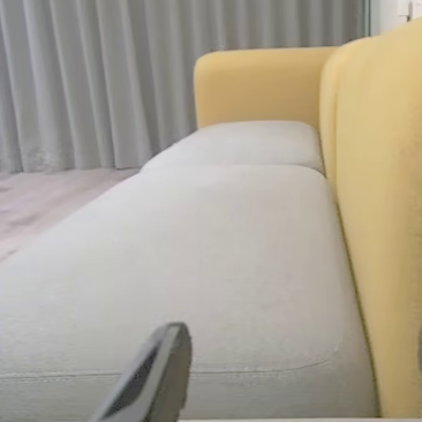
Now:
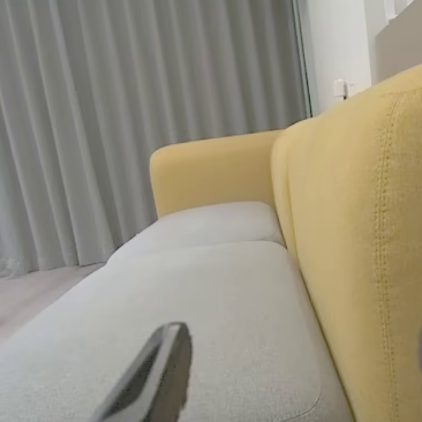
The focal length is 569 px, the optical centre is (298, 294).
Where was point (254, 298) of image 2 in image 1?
[285, 228]
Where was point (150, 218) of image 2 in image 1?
[190, 126]
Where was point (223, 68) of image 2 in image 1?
out of view
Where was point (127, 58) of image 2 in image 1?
out of view
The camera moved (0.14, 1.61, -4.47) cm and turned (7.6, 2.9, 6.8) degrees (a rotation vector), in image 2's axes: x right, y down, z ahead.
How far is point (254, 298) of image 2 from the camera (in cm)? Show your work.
Same point in image 1: (285, 228)
Lens distortion: small
Without the rotation = (285, 228) rotated by (-7.6, -2.9, -6.8) degrees = (253, 307)
Parallax in y = 307 − 298 = 9 px, too small to triangulate
Depth by eye ≈ 99.6 cm
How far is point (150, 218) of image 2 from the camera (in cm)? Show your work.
Same point in image 1: (190, 126)
Lens distortion: small
Without the rotation = (190, 126) rotated by (-7.6, -2.9, -6.8) degrees = (149, 219)
Parallax in x = 149 − 150 = -1 px, too small to triangulate
Depth by eye ≈ 376.5 cm
